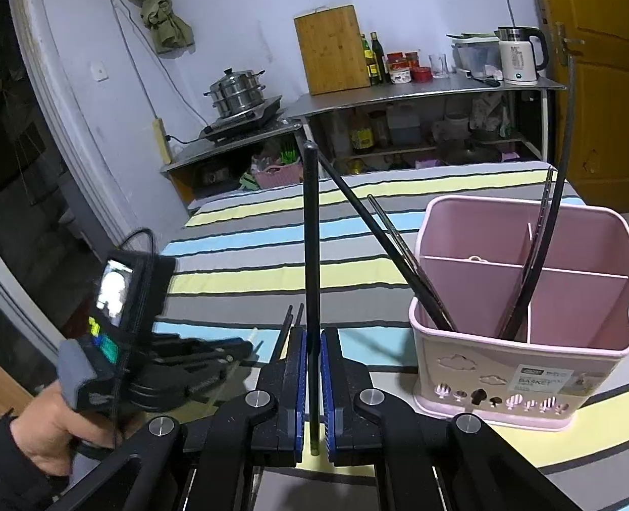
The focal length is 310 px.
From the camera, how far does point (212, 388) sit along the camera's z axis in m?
0.202

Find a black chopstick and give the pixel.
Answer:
[310,242]

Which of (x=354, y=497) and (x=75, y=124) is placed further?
(x=75, y=124)

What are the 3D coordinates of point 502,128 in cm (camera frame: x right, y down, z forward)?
(92.1, -62.5, 123.2)

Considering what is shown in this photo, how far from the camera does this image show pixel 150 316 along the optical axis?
0.177 metres

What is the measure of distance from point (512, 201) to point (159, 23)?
184.9 cm

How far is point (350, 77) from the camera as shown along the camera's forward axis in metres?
1.327

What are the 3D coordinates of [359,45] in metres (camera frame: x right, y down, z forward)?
(0.217, -0.992, 1.216)

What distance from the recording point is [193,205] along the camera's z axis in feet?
5.013

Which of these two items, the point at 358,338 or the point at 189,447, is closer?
the point at 189,447

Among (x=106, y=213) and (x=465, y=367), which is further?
(x=106, y=213)

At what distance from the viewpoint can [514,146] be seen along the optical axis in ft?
4.091

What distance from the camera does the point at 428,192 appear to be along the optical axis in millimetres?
473

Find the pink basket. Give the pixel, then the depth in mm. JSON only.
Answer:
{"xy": [523, 363], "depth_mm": 139}

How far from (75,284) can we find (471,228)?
9.910ft

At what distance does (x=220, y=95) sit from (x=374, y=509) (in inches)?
58.98

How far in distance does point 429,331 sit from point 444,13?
161.4 centimetres

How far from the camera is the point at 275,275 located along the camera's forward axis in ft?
1.367

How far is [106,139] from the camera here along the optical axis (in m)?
1.054
